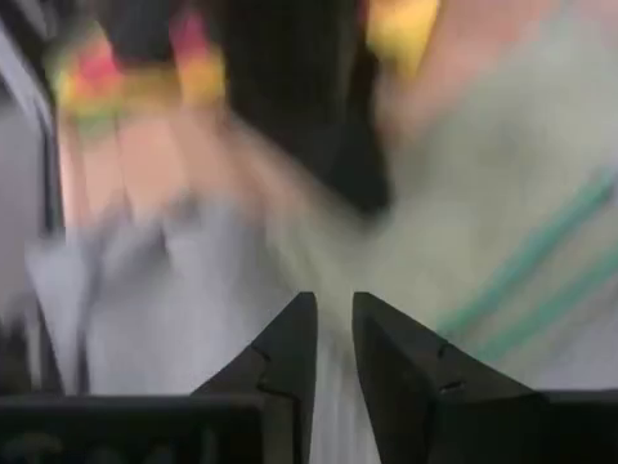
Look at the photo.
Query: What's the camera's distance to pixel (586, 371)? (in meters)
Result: 0.158
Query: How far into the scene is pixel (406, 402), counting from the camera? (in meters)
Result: 0.069
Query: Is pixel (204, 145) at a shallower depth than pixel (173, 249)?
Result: No
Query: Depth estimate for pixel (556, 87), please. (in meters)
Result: 0.243
